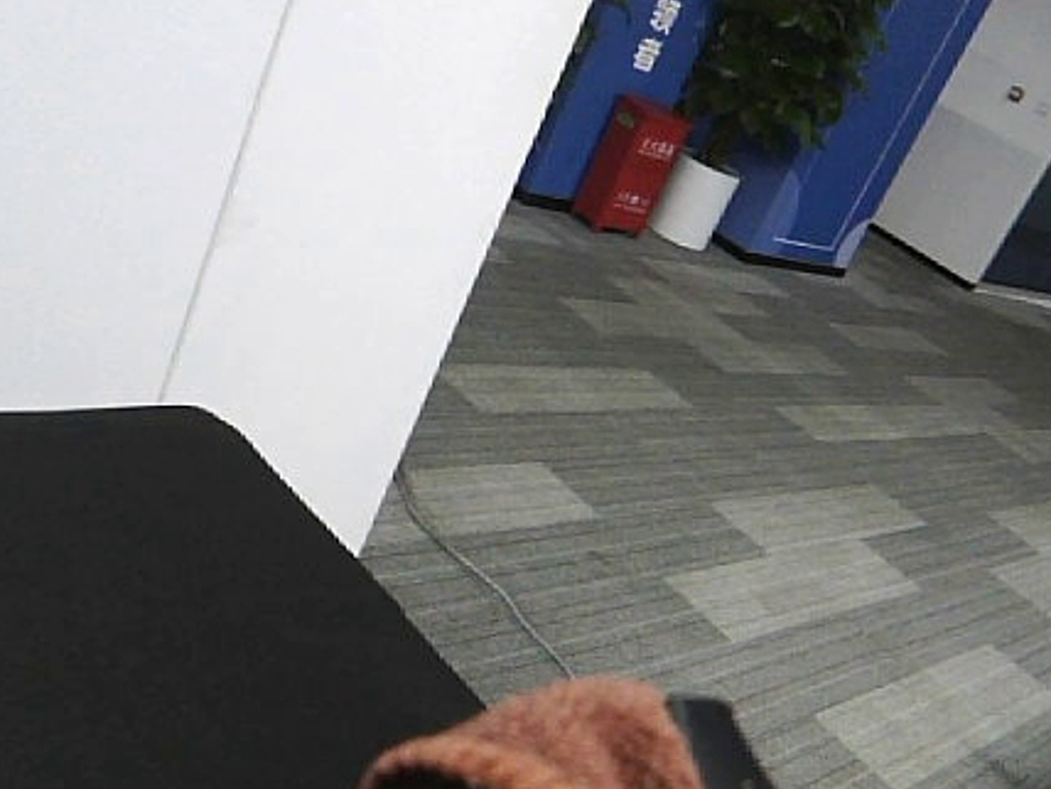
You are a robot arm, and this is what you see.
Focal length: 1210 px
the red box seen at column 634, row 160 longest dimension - 1.9 ft
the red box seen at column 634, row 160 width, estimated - 1.2 ft
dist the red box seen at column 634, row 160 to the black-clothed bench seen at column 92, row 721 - 15.4 ft
